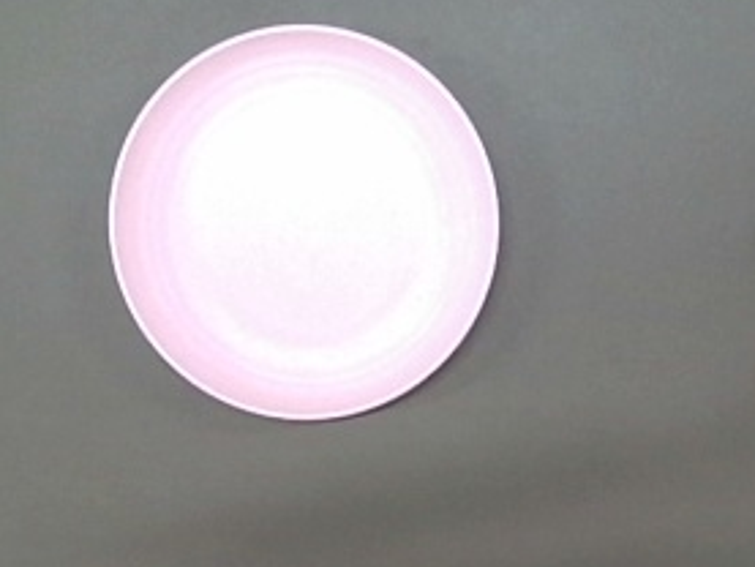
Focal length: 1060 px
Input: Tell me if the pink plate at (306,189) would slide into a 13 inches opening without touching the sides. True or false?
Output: True
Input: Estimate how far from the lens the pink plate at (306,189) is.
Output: The depth is 0.544 metres.
